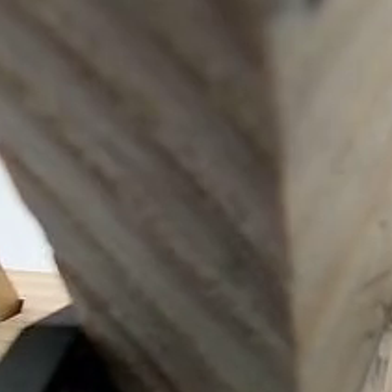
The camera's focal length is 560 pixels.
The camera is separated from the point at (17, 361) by 70 mm.
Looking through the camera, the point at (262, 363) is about 58 mm away.
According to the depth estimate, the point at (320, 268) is 56 mm from the camera.
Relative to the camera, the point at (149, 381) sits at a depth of 72 mm.
